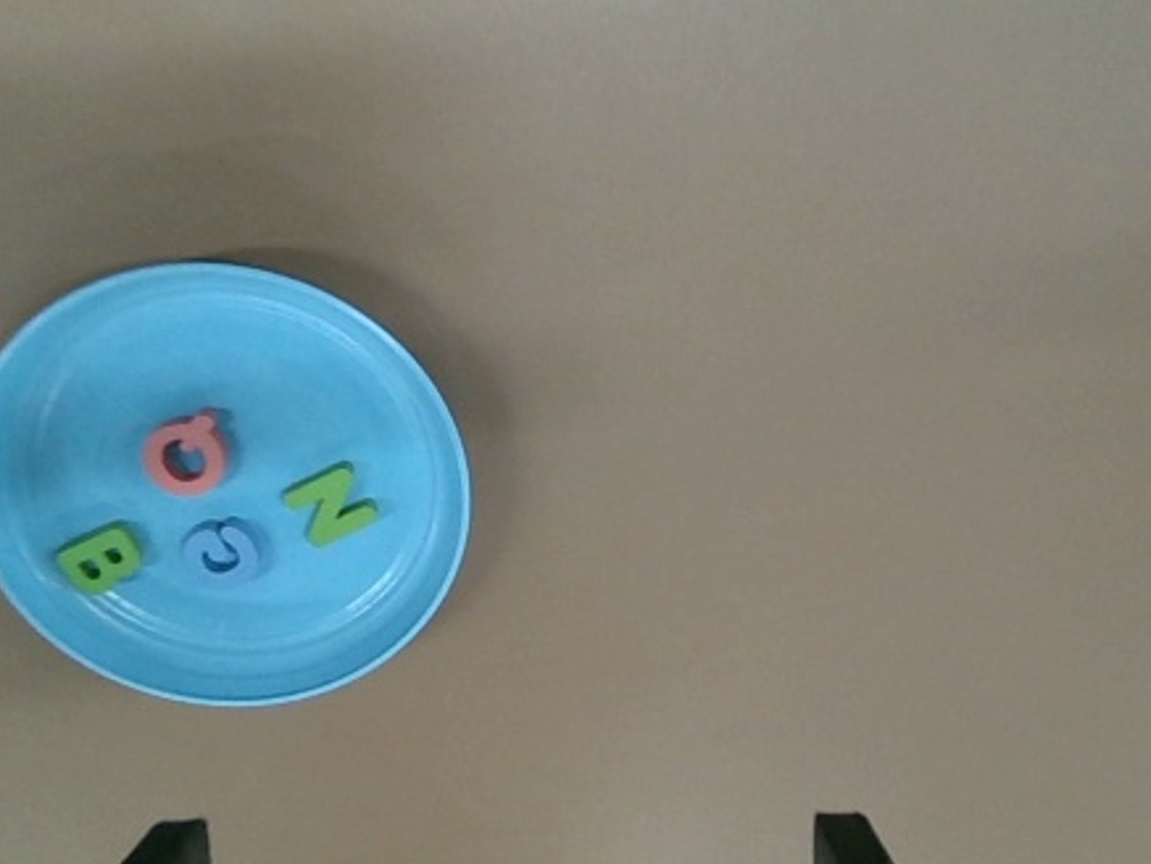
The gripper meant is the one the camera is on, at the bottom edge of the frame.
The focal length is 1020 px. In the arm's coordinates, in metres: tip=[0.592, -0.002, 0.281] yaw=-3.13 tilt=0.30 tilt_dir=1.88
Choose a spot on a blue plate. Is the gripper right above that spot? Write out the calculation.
Blue plate: pixel (219, 472)
Spot straight below the gripper: (484, 340)
Error right in the picture ≈ -0.112 m
Error up in the picture ≈ -0.049 m
Picture right, in the arm's axes = (cos(yaw), sin(yaw)) = (cos(-3.13), sin(-3.13)) = (-1.000, -0.012)
Picture up, in the arm's axes = (-sin(yaw), cos(yaw)) = (0.012, -1.000)
Move = error right * picture right + error up * picture up = -0.112 * (-1.000, -0.012) + (-0.049) * (0.012, -1.000) = (0.111, 0.050) m
New position = tip + move = (0.592, -0.002) + (0.111, 0.050) = (0.703, 0.048) m
Distance to move = sqrt(0.111^2 + 0.050^2) = 0.122 m
Lined up (within 0.02 m)? 0.122 >= 0.02, so no
